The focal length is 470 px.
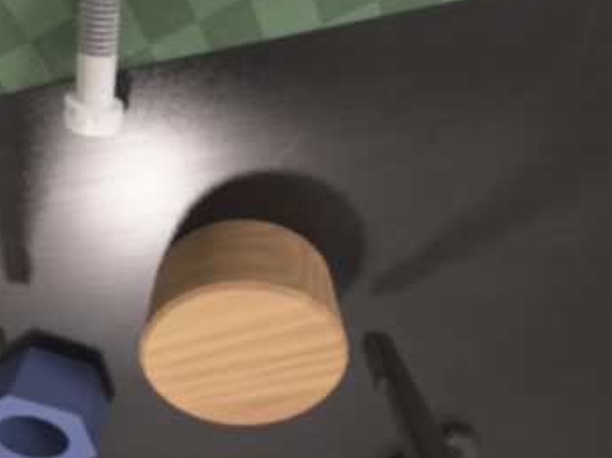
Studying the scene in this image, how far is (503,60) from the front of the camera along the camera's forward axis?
11.5 centimetres

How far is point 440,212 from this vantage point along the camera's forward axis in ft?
0.440

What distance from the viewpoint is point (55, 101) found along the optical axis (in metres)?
0.103

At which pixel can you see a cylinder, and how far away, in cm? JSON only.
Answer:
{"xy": [244, 325], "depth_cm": 11.0}

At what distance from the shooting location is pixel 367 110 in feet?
0.381

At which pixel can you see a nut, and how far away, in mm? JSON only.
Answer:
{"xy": [44, 397], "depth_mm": 132}

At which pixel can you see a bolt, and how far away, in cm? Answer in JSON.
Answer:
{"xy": [96, 59], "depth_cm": 9.1}

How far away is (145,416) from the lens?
6.62 inches

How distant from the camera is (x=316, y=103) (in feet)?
0.372

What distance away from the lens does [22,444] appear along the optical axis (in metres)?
0.145

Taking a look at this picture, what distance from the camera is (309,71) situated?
0.109 m
